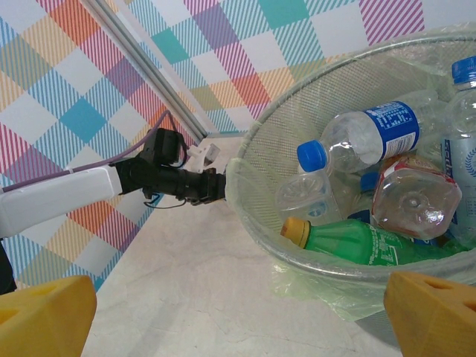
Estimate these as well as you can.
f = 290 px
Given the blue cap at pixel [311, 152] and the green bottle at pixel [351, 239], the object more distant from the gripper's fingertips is the blue cap.
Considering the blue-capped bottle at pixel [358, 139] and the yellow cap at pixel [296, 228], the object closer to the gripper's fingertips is the yellow cap.
